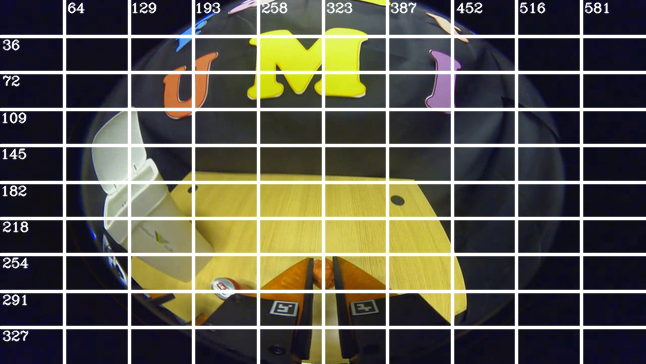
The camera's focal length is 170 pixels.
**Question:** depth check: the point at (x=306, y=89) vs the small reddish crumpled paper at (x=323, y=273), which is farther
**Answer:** The point at (x=306, y=89).

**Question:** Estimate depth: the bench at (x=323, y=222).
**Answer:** About 44.4 centimeters.

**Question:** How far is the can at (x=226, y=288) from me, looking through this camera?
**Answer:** About 17.8 centimeters.

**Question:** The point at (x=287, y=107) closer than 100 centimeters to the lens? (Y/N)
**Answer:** Y.

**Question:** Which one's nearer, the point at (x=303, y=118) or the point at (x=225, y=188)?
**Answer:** The point at (x=303, y=118).

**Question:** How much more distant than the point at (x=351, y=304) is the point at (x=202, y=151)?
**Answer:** About 42.8 centimeters.

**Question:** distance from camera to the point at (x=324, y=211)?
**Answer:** About 48.1 centimeters.

